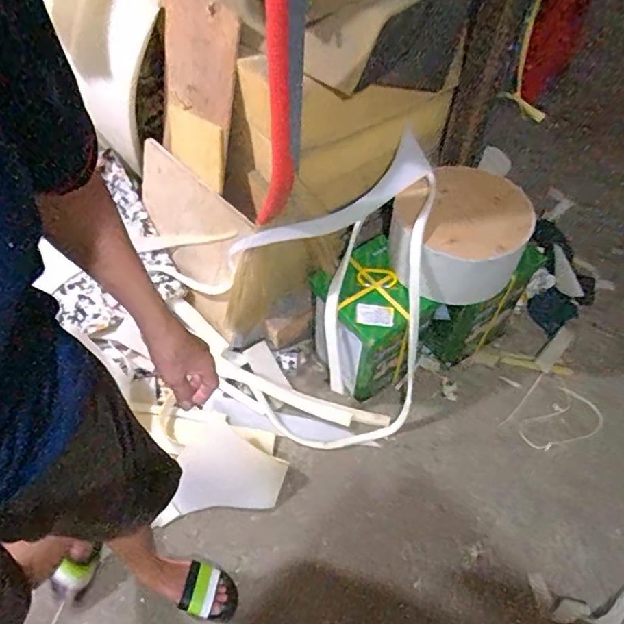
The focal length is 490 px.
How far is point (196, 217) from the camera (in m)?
1.249
